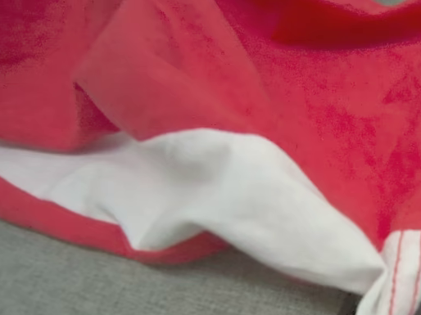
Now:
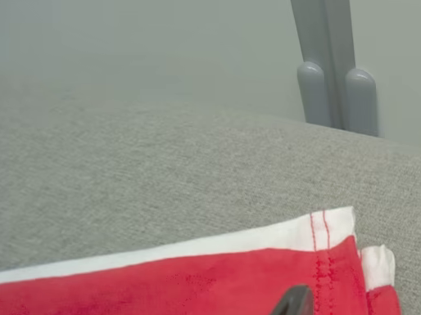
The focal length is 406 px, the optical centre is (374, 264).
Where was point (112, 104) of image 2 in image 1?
out of view
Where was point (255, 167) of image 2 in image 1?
out of view
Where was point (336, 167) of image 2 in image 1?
out of view
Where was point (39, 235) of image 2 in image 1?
out of view
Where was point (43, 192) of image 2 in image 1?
out of view
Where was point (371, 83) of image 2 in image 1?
out of view
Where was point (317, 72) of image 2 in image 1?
out of view
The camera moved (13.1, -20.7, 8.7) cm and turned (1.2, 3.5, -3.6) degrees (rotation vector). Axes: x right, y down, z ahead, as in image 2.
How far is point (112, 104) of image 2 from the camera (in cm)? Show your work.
Match in image 1: out of view, so can't triangulate
Depth by eye ~ 26.1 cm
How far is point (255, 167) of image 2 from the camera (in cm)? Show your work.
Match in image 1: out of view, so can't triangulate
Depth by eye ~ 21.6 cm
